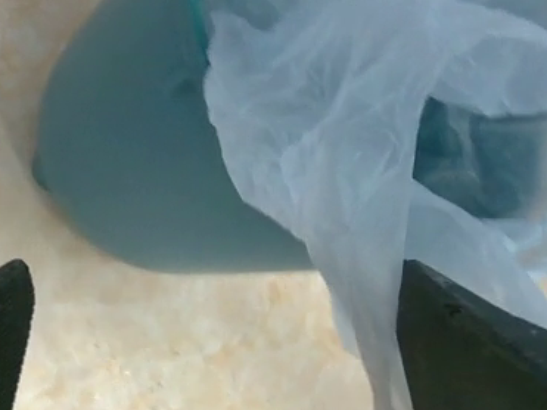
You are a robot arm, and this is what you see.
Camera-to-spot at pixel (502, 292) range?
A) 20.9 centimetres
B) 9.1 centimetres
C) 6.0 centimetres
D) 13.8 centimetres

A

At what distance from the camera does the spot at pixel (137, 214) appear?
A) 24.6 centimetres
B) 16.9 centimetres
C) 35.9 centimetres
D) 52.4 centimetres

C

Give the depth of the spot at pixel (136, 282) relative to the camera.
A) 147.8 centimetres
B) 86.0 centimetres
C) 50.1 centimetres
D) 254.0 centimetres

C

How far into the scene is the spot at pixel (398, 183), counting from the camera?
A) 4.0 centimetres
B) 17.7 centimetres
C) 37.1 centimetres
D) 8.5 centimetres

B

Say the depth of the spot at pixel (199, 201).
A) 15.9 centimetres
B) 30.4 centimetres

B

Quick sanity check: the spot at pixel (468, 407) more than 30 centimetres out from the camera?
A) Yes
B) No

B

